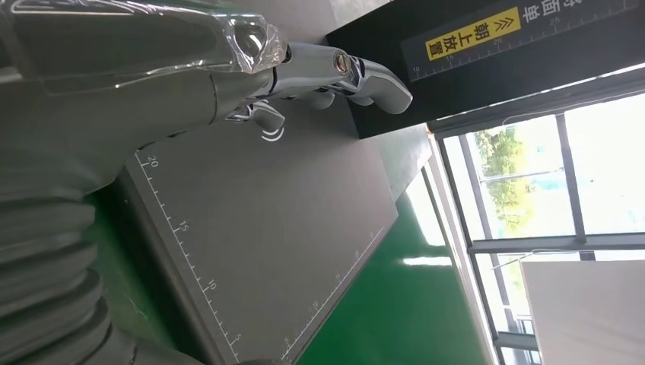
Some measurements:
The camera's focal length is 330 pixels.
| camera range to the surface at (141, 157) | 21cm |
